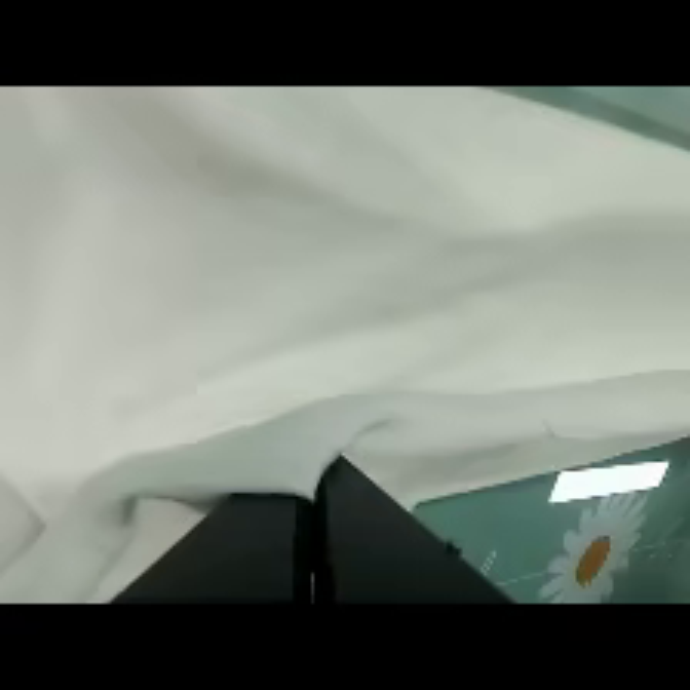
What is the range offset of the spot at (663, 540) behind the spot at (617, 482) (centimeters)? That's about 8.9 centimetres.
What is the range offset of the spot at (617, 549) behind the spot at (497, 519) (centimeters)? That's about 11.7 centimetres.
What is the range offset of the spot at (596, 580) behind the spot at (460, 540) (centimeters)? That's about 12.7 centimetres.
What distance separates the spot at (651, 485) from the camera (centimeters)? It's roughly 53.7 centimetres from the lens.
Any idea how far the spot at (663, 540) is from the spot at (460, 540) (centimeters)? ~26.7 centimetres
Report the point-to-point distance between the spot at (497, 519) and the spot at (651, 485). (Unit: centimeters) The distance is about 17.6 centimetres.
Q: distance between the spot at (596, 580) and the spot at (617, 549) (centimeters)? Close to 2.8 centimetres.
